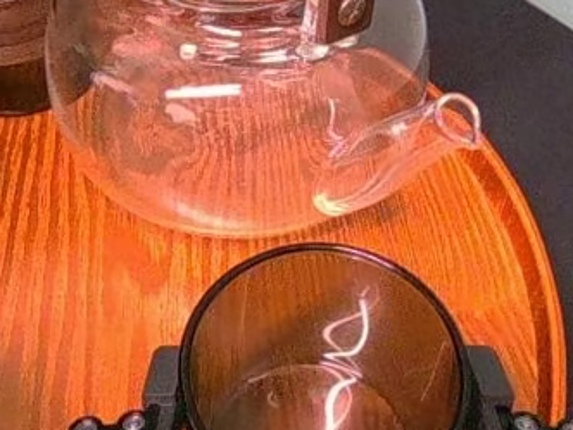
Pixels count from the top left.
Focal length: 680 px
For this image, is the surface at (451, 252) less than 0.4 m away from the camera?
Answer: Yes
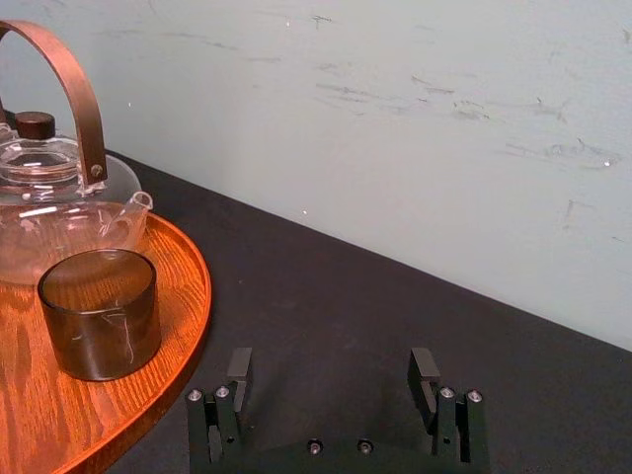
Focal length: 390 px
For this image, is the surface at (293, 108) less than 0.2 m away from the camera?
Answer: No
